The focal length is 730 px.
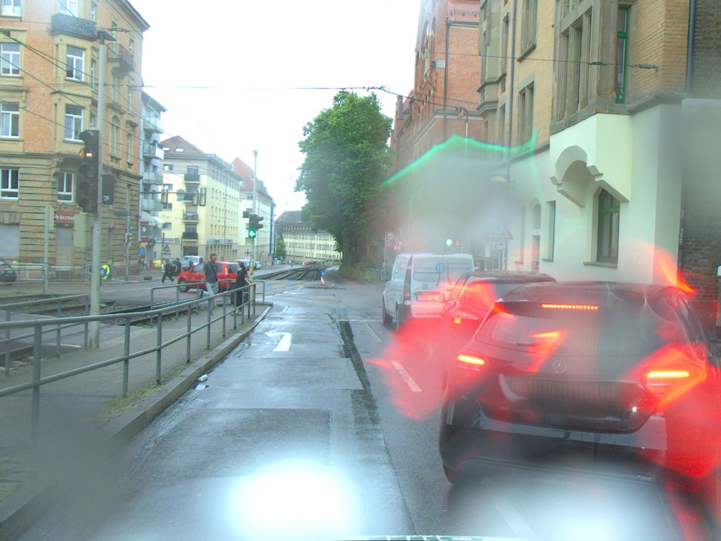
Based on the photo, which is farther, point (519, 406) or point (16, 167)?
point (16, 167)

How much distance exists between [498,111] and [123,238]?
3634 cm

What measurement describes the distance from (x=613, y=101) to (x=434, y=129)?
124 feet

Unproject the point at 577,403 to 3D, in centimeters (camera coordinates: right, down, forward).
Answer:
(130, 76, 432)

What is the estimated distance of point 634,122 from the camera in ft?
52.8

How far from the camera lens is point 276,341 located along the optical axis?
583 inches

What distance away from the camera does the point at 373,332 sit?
1684cm

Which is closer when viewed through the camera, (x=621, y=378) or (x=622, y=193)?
(x=621, y=378)

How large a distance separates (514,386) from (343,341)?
10697 millimetres

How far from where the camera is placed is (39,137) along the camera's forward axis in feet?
152

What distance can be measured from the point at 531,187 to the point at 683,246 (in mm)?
10076

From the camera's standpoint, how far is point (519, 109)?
26601 mm

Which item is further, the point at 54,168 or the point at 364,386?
the point at 54,168

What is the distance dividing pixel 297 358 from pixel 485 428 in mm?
7929

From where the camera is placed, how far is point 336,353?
1291 centimetres

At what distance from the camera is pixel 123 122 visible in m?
56.2

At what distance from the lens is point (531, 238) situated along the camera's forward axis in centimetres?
2470

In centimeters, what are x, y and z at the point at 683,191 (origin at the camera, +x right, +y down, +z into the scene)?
(672, -157, 1487)

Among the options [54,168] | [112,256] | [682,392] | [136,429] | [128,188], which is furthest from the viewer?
[128,188]

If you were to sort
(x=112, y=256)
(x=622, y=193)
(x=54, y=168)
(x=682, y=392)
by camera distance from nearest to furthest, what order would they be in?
1. (x=682, y=392)
2. (x=622, y=193)
3. (x=54, y=168)
4. (x=112, y=256)

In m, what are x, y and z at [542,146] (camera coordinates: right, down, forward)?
(5.79, -3.76, 22.96)

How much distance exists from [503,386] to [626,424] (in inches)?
30.0

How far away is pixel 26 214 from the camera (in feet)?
152
